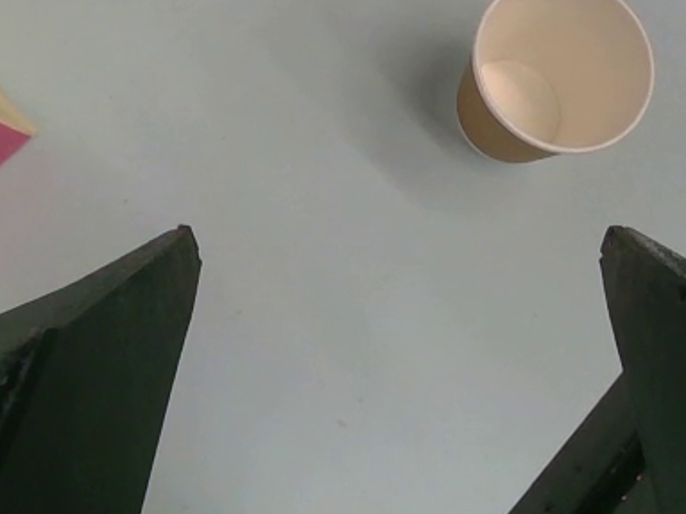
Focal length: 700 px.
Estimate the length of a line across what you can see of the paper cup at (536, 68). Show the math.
Real span: about 9.1 cm
Edges: (468, 68), (654, 68)
Span in the image = 654 - 468 = 186 px
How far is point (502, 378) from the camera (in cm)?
38.0
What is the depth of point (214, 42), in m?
0.390
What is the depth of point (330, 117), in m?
0.393
